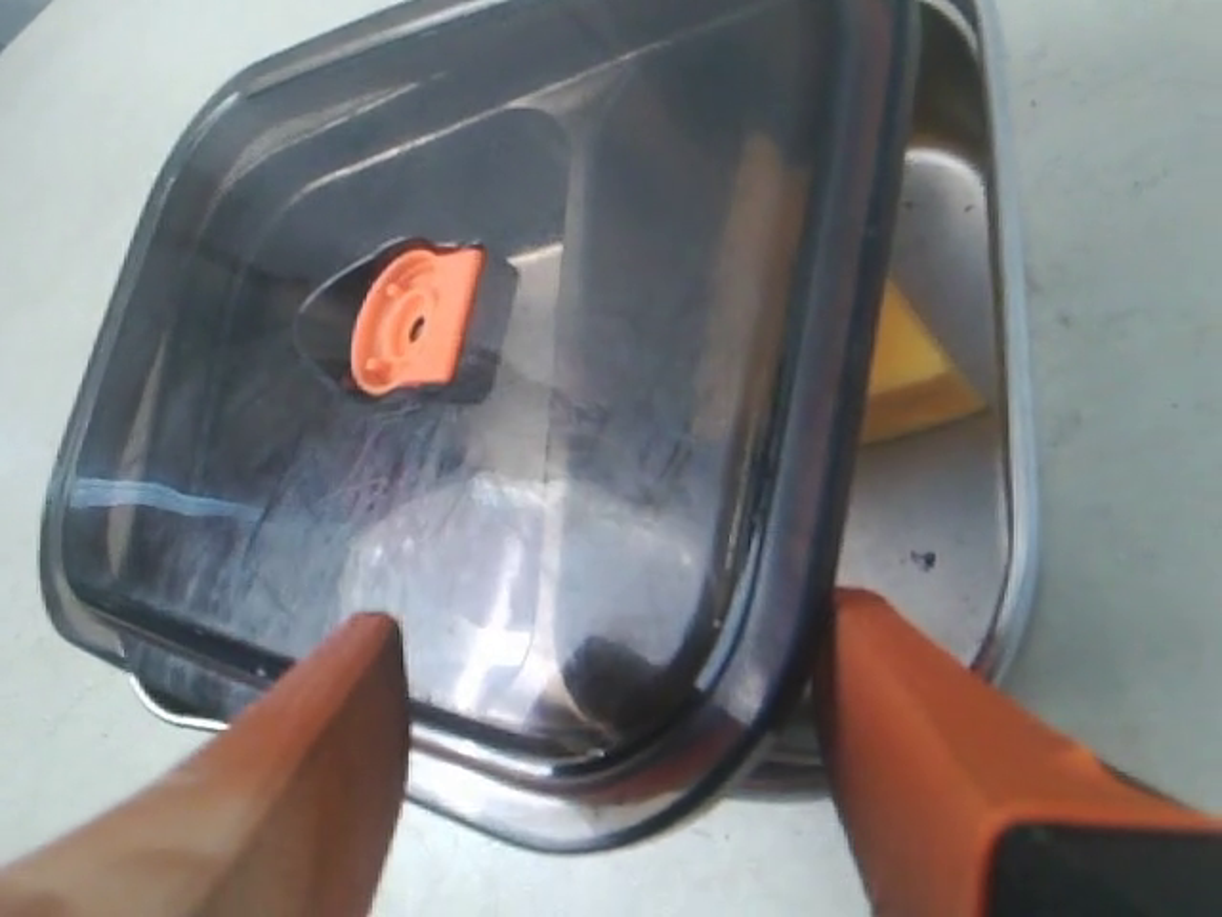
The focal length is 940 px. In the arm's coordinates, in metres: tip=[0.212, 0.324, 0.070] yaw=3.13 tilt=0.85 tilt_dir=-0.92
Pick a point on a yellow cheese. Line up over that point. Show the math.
Yellow cheese: at (919, 390)
Going straight down, the gripper lands at: (645, 683)
Offset right in the picture: about 0.020 m
Offset up in the picture: about 0.055 m
Picture right, in the arm's axes = (cos(yaw), sin(yaw)) = (cos(3.13), sin(3.13)) = (-1.000, 0.012)
Picture up, in the arm's axes = (-sin(yaw), cos(yaw)) = (-0.012, -1.000)
Move = offset right * picture right + offset up * picture up = 0.020 * (-1.000, 0.012) + 0.055 * (-0.012, -1.000) = (-0.021, -0.055) m
Target = tip + move = (0.212, 0.324) + (-0.021, -0.055) = (0.191, 0.269) m
Distance to move = sqrt((-0.021)^2 + (-0.055)^2) = 0.059 m
Lined up already (within 0.02 m)? 0.059 >= 0.02, so no
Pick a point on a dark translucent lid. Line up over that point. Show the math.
Dark translucent lid: at (482, 352)
Going straight down, the gripper lands at: (645, 683)
Offset right in the picture: about -0.038 m
Offset up in the picture: about 0.056 m
Picture right, in the arm's axes = (cos(yaw), sin(yaw)) = (cos(3.13), sin(3.13)) = (-1.000, 0.012)
Picture up, in the arm's axes = (-sin(yaw), cos(yaw)) = (-0.012, -1.000)
Move = offset right * picture right + offset up * picture up = -0.038 * (-1.000, 0.012) + 0.056 * (-0.012, -1.000) = (0.037, -0.056) m
Target = tip + move = (0.212, 0.324) + (0.037, -0.056) = (0.249, 0.268) m
Distance to move = sqrt(0.037^2 + (-0.056)^2) = 0.067 m
Lined up already (within 0.02 m)? 0.067 >= 0.02, so no
